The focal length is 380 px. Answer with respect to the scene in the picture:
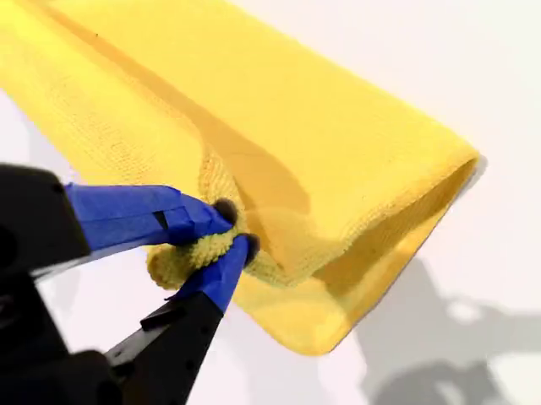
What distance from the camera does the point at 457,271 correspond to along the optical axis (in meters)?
0.17

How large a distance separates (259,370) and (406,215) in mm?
148

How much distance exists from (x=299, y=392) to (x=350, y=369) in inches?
1.69

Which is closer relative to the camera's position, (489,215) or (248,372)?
(489,215)

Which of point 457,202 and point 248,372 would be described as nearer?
point 457,202

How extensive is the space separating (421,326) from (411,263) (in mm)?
31

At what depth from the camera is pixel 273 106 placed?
21.0 cm

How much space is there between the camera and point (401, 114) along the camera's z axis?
172mm

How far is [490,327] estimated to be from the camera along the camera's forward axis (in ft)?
0.54

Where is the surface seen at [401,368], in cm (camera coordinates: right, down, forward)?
(6.4, 8.3, 19.1)

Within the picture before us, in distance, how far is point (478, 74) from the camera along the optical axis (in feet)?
0.49

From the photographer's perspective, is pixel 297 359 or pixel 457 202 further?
pixel 297 359

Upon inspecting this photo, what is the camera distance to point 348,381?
0.21 metres

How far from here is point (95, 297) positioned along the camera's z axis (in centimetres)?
37.2

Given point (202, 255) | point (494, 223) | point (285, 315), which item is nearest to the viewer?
point (202, 255)

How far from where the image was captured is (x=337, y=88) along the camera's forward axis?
0.19m

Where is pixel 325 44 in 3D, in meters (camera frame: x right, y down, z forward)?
(0.025, -0.077, 0.189)

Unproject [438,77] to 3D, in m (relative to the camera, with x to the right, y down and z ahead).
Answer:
(0.068, -0.051, 0.159)

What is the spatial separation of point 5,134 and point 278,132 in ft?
1.19

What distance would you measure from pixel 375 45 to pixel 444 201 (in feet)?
0.25

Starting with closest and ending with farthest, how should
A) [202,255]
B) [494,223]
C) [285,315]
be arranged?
[202,255], [494,223], [285,315]

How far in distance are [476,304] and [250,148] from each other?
0.439 ft

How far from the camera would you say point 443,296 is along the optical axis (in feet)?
0.57
